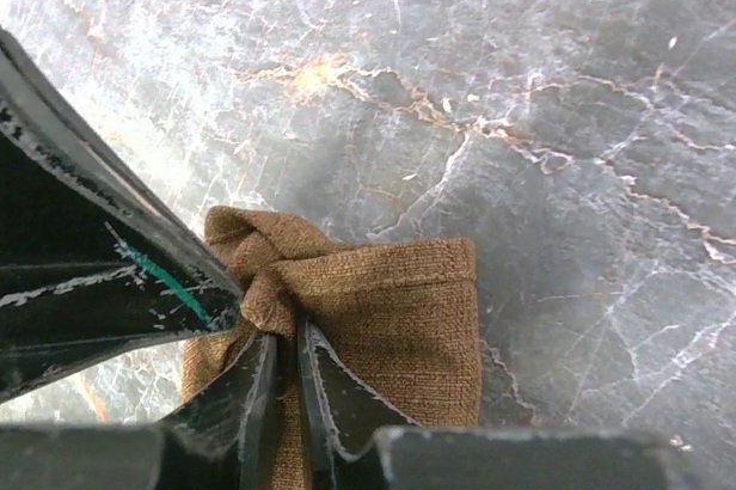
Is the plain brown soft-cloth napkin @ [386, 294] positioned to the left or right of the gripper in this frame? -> Right
